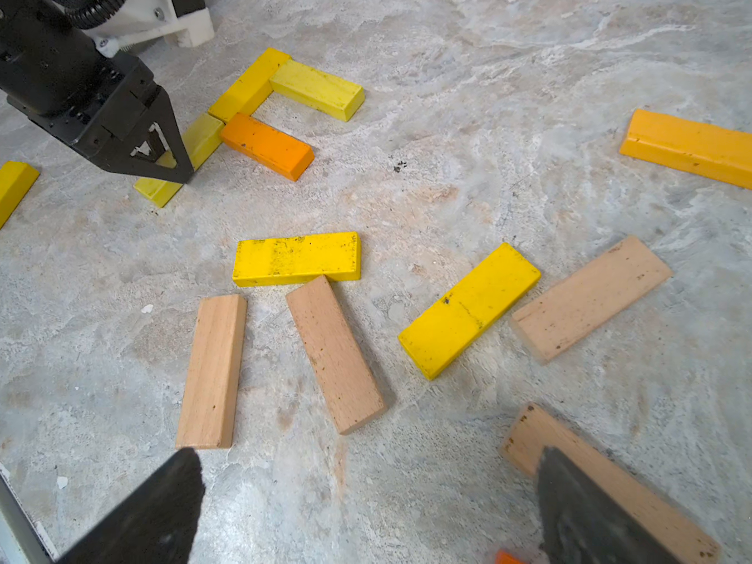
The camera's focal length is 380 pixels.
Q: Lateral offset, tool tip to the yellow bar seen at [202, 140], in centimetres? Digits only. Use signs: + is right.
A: -14.7
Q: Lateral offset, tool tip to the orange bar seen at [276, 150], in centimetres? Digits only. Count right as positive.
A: -7.5
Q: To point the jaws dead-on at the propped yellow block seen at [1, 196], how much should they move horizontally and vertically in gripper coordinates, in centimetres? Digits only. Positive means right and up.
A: -34.1, -2.7
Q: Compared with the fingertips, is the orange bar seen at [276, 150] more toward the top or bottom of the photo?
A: top
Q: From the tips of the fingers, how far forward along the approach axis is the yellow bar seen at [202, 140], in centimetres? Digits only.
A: 27.9
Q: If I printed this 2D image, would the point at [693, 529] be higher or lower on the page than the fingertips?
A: lower
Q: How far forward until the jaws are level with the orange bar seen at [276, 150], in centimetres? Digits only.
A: 25.4
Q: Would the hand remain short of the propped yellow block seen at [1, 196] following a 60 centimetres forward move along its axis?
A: no
